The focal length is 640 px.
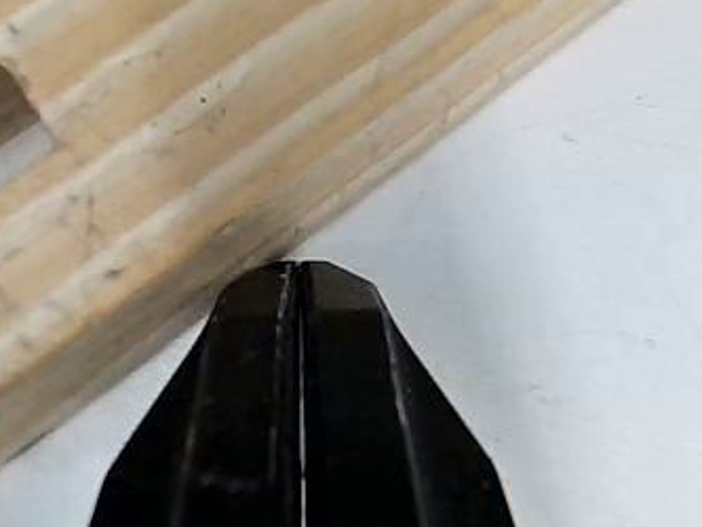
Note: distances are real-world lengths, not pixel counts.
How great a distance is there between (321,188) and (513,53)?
1.36 inches

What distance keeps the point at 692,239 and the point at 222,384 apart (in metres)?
0.085

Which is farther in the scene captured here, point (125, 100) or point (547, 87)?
point (547, 87)

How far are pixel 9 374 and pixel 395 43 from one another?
0.198ft

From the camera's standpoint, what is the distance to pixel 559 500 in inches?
3.96

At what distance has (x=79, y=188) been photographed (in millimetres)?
70

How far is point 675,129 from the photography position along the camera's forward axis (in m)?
0.115

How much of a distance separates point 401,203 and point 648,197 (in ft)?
0.134

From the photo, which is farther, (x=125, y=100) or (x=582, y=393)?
(x=582, y=393)

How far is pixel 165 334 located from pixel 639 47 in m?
0.094

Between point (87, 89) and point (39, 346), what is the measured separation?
0.030 meters

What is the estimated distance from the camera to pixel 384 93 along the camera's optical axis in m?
0.081

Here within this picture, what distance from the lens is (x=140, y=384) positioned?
0.095 meters

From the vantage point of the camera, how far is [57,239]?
69 mm

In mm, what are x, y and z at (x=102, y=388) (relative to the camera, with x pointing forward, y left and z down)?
(91, 36, 18)

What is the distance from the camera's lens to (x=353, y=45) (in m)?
0.079

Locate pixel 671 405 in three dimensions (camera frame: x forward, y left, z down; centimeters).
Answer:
(10.5, -4.9, 2.2)

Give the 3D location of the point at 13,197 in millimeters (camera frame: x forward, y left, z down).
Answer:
(69, 38, -8)

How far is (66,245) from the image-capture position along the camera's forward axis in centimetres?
6.9

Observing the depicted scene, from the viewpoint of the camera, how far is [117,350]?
0.083m
